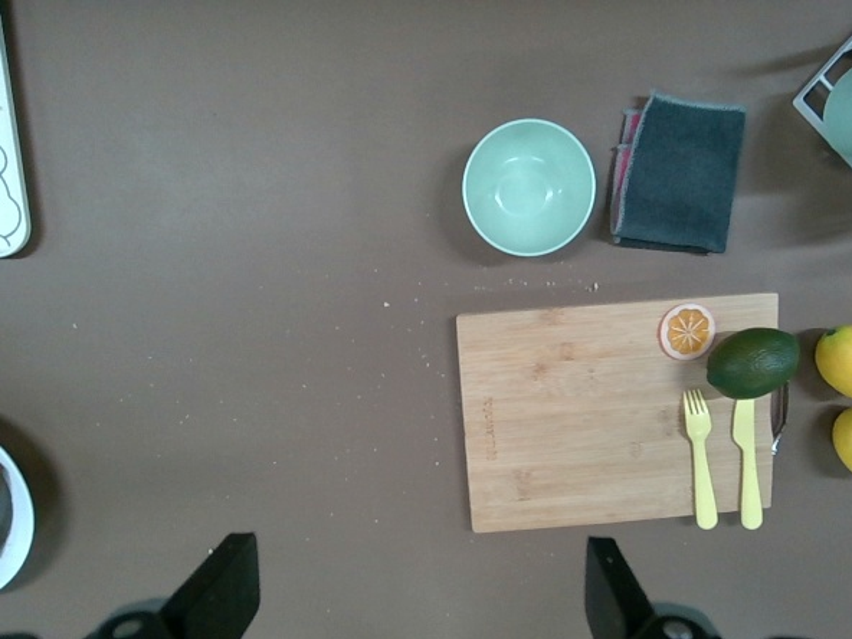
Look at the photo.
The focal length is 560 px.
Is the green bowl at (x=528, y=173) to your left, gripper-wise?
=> Nope
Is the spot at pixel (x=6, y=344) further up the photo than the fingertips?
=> Yep
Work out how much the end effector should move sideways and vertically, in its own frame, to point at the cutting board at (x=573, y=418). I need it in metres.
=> 0.128 m to the right; 0.061 m down
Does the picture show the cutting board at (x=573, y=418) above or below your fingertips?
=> Above
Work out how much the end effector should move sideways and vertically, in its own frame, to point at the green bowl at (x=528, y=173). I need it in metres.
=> 0.077 m to the right; 0.183 m up
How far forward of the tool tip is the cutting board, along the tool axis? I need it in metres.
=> 0.410 m
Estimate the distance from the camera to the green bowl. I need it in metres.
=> 0.534 m
